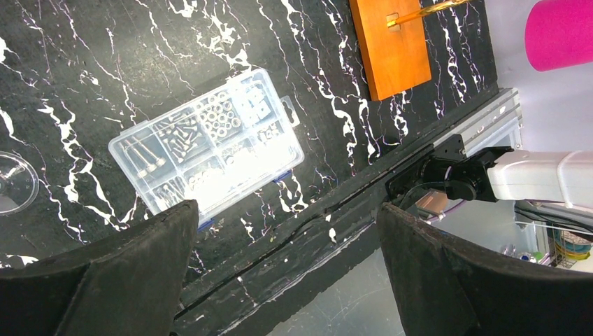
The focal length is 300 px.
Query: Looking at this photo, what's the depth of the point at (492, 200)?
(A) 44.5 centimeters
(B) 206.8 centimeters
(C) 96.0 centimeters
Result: (A) 44.5 centimeters
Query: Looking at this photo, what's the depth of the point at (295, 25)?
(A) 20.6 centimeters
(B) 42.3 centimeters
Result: (B) 42.3 centimeters
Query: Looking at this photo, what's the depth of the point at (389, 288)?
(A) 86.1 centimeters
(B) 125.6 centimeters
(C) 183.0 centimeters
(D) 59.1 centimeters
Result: (D) 59.1 centimeters
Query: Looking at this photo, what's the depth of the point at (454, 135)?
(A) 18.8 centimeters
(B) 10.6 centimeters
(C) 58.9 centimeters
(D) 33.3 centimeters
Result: (C) 58.9 centimeters
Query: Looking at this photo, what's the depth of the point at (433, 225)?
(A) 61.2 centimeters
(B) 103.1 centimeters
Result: (A) 61.2 centimeters
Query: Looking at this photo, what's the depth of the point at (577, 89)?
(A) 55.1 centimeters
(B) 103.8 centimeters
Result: (A) 55.1 centimeters
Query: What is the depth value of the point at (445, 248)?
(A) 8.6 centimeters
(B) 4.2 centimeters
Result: (A) 8.6 centimeters
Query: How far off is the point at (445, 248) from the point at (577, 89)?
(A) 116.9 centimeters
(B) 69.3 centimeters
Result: (B) 69.3 centimeters
